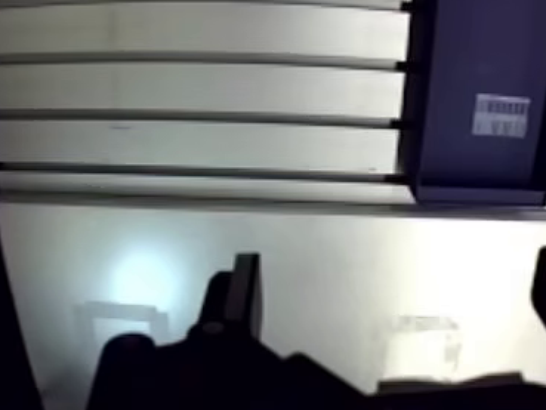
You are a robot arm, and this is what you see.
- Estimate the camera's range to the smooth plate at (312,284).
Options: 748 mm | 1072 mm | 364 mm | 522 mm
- 522 mm
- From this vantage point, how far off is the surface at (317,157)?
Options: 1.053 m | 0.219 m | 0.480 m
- 0.480 m
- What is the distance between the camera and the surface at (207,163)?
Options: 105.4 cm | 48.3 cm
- 48.3 cm
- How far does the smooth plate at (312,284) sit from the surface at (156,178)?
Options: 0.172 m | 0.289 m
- 0.172 m
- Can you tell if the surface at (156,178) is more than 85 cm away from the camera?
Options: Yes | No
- No
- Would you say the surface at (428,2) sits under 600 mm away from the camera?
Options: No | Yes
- Yes
